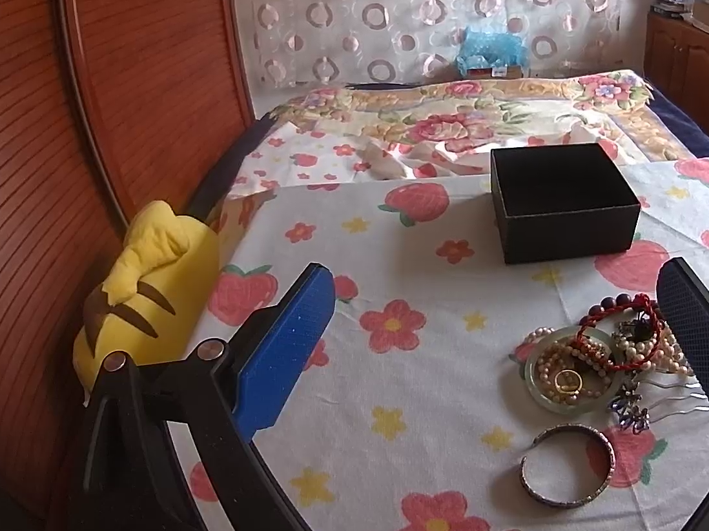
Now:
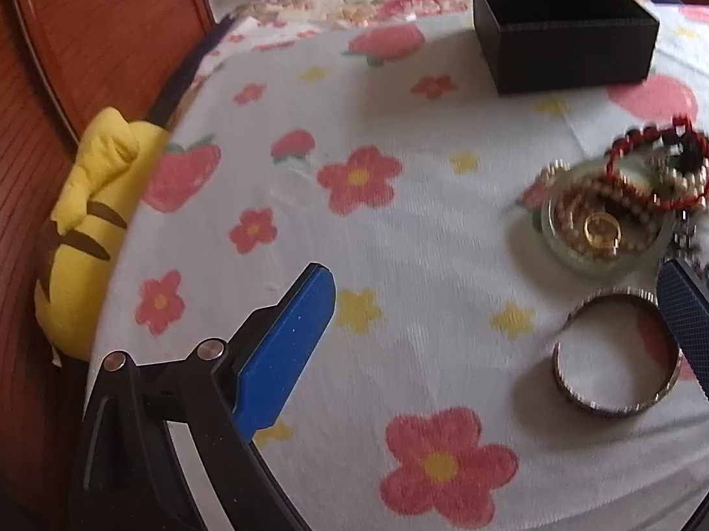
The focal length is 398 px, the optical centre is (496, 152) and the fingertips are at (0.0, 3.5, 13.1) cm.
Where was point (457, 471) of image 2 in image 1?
out of view
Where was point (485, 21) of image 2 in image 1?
[498, 198]
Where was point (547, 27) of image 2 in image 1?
[548, 217]
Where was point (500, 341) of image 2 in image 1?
[486, 452]
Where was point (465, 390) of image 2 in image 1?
[459, 480]
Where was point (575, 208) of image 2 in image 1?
[551, 363]
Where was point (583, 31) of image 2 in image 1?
[577, 219]
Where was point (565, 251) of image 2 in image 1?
[539, 395]
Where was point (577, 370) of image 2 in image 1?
[537, 475]
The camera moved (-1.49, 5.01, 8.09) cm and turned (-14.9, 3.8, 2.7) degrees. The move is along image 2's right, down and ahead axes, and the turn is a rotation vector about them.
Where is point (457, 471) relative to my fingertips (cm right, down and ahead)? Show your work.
Match in image 1: out of view, so can't triangulate
Depth by eye ~ 11.9 cm
Right of the camera ~ -1.5 cm
Down from the camera ~ 12.6 cm
Offset = (right, down, depth) - fingertips = (-1.5, 12.6, 11.9) - (0.0, 3.5, 13.1) = (-1.5, 9.1, -1.2) cm
Would the fingertips close on that exact spot? no
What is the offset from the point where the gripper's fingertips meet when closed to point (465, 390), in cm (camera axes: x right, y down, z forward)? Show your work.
Match in image 1: (459, 480)
Lens distortion: too large to triangulate
Depth by eye ~ 14.6 cm
Right of the camera ~ -1.3 cm
Down from the camera ~ 10.0 cm
Offset = (right, down, depth) - fingertips = (-1.3, 10.0, 14.6) - (0.0, 3.5, 13.1) = (-1.3, 6.5, 1.5) cm
Would the fingertips close on that exact spot? no
